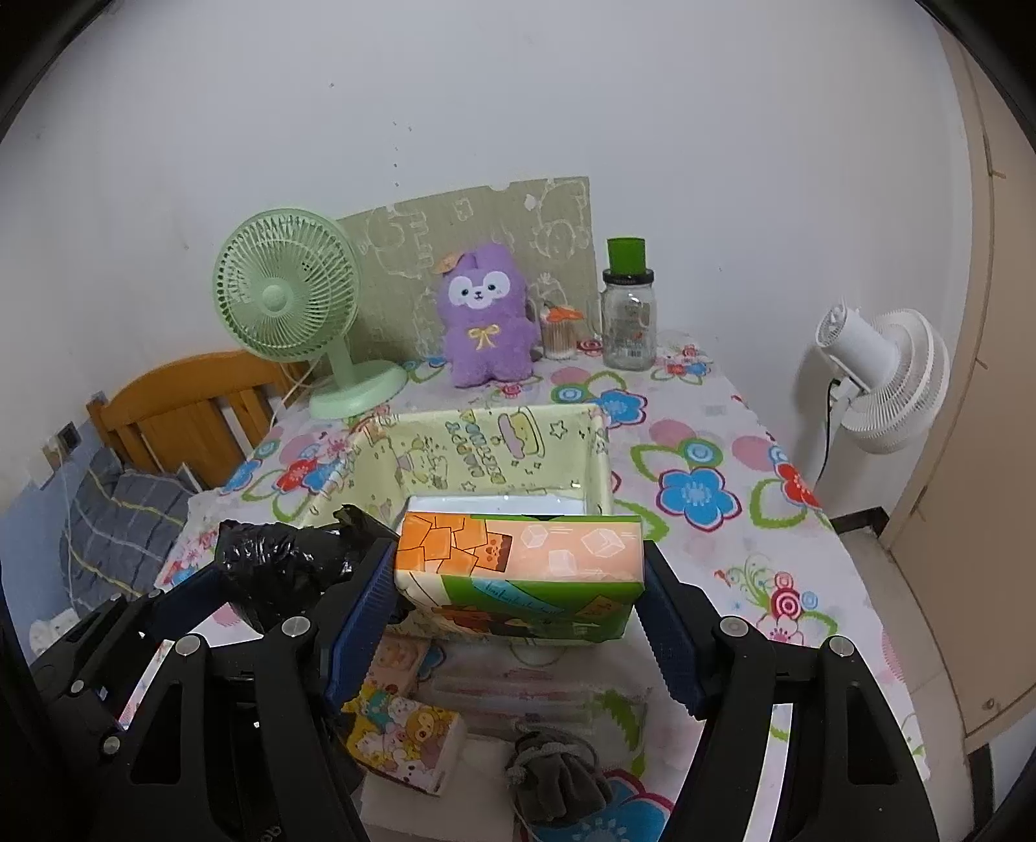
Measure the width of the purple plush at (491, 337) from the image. Roughly 0.12 metres.
